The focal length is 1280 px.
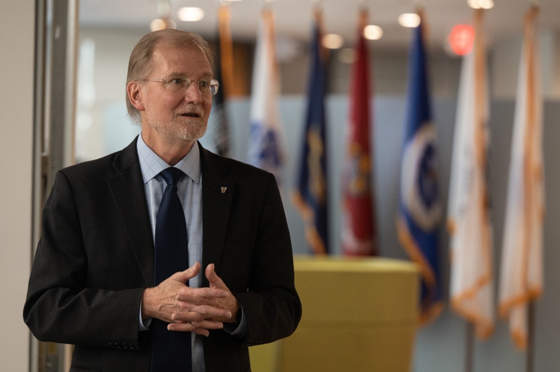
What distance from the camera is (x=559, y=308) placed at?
10328mm

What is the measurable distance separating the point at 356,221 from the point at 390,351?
11.3ft

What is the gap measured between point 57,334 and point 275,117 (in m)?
7.84

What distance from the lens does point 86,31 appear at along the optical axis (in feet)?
58.0

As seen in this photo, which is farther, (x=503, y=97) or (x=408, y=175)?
(x=503, y=97)

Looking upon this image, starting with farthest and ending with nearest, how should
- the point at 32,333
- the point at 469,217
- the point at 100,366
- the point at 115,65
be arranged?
the point at 115,65
the point at 469,217
the point at 32,333
the point at 100,366

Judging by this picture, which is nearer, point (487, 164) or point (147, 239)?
point (147, 239)

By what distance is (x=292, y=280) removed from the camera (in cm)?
348

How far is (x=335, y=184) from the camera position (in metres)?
11.2

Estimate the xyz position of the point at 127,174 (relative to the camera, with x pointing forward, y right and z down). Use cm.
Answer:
(331, -39, -3)

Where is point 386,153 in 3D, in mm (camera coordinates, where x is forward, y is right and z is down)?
(11094, 919, -277)

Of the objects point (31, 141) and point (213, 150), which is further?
point (213, 150)

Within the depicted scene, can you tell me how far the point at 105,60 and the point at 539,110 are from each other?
914 cm

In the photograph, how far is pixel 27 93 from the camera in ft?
13.8

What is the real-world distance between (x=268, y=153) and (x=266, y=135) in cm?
15

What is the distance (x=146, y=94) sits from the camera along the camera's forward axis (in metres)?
3.33

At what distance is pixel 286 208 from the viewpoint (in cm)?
1121

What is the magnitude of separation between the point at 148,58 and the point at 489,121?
7434 mm

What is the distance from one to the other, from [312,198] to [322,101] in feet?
2.68

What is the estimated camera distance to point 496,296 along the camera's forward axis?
34.9ft

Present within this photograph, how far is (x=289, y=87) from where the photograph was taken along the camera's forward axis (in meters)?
20.6

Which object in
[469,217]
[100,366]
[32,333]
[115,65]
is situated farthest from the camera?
[115,65]

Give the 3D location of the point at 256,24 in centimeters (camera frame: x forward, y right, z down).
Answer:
(1705, -31, -215)
